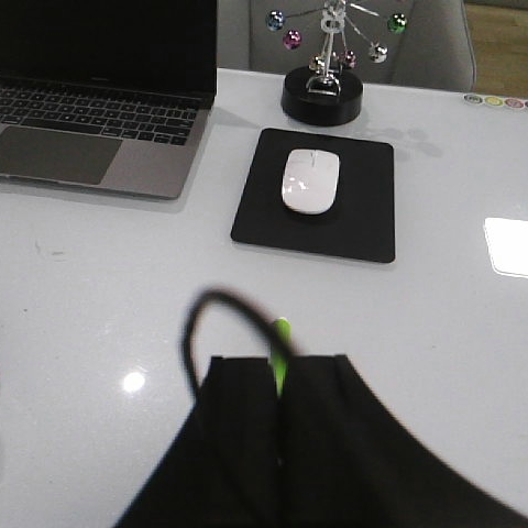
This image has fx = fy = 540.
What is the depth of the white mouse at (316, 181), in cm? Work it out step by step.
Real size ≈ 5.7 cm
Edge pixels: (283, 177), (337, 185)
Apparent size = √((337 - 283)² + (185 - 177)²) = 55 px
Depth = focal length · real size / apparent size = 540 · 5.7 / 55 = 56.0 cm
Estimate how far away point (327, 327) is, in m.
0.47
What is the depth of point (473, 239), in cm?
55.7
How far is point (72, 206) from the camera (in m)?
0.56
